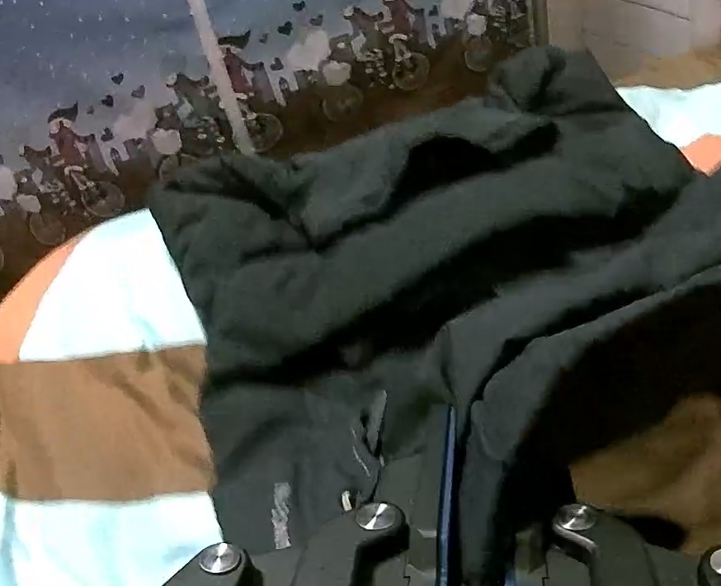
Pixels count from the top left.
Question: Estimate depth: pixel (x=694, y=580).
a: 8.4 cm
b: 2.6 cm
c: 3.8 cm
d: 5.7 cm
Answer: d

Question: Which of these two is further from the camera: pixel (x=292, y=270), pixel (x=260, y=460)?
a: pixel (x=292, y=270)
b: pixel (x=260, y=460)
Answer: a

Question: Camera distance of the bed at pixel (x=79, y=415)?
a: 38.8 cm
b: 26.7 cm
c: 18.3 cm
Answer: a

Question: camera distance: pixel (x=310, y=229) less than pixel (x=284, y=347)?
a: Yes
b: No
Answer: b

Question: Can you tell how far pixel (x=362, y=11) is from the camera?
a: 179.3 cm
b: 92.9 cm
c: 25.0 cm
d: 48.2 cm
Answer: b

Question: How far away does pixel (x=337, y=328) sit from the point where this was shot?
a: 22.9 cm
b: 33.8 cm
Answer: b

